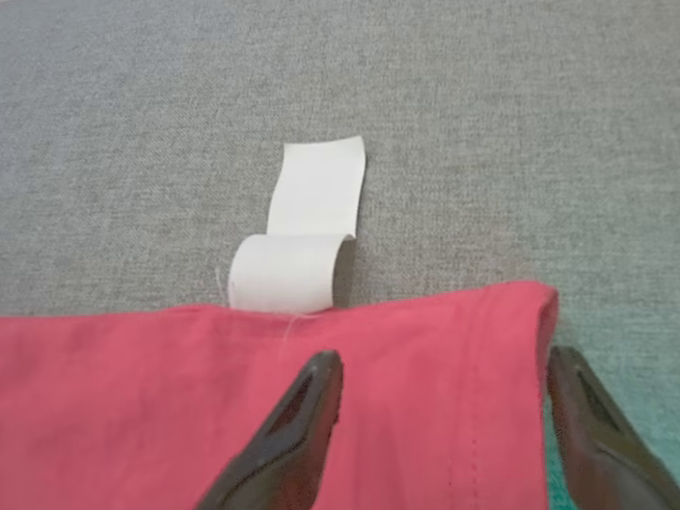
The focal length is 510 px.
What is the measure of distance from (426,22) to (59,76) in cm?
13.7

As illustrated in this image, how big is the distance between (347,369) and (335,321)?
1.3 centimetres

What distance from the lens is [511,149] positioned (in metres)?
0.140

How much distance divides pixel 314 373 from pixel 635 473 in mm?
59

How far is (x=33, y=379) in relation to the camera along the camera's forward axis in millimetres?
131

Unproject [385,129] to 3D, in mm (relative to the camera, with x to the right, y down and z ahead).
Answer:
(14, -37, 156)

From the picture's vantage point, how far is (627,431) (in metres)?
0.072

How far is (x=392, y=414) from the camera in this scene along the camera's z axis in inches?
4.01

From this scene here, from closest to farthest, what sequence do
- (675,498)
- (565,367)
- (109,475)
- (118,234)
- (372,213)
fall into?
(675,498) < (565,367) < (109,475) < (372,213) < (118,234)

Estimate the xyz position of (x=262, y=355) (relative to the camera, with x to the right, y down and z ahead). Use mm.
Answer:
(-18, 24, 123)

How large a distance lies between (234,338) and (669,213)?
0.111 meters

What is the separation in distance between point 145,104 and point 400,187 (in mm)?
99

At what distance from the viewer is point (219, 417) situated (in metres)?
0.118

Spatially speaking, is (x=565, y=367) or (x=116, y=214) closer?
(x=565, y=367)

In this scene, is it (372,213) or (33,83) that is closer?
(372,213)

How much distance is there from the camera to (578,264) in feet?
0.387

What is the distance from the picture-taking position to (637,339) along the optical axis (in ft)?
0.345

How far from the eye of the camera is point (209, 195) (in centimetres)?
16.1

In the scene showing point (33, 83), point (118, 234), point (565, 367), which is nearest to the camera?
point (565, 367)

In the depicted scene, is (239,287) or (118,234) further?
(118,234)

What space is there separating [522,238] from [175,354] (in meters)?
0.088

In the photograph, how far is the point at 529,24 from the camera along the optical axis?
16.5 centimetres

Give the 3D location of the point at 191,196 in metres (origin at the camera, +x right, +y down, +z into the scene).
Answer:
(-0.042, -0.016, 0.163)
